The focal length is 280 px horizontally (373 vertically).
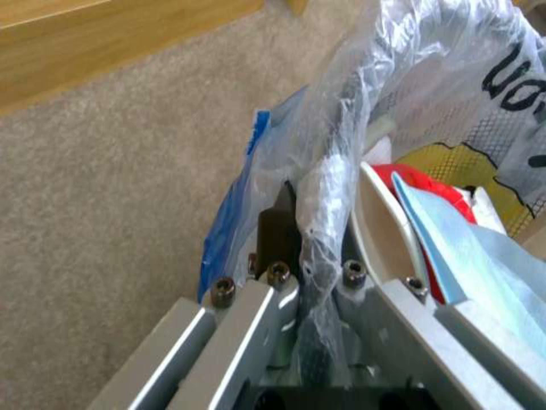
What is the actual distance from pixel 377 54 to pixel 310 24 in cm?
64.4

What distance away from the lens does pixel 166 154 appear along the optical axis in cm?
41.2

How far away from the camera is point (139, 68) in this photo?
0.436 meters

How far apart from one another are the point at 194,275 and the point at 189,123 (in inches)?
7.28

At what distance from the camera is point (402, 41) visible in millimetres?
126

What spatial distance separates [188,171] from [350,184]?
1.132ft

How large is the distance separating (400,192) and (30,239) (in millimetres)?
383

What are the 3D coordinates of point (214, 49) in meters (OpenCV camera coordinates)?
(-0.108, -0.220, 0.515)

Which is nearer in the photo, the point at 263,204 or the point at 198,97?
the point at 263,204

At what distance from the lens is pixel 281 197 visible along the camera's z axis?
0.417 ft

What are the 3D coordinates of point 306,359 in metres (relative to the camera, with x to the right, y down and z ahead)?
(0.013, 0.042, 0.101)

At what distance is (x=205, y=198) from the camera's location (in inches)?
16.34

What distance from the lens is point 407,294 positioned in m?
0.085

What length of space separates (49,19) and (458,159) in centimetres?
41.9

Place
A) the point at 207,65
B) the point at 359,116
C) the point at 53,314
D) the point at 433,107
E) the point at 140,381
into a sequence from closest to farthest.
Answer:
the point at 140,381
the point at 359,116
the point at 433,107
the point at 53,314
the point at 207,65

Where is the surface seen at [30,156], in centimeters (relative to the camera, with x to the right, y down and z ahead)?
(-29.6, -4.6, 33.5)

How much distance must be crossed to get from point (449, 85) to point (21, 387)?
43.5 centimetres

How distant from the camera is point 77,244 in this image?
333 millimetres

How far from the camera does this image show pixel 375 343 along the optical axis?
0.092 metres

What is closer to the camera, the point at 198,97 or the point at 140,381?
the point at 140,381

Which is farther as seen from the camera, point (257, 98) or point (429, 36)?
point (257, 98)

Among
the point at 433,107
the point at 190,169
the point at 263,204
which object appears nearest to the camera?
the point at 263,204

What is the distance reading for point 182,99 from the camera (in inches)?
17.78
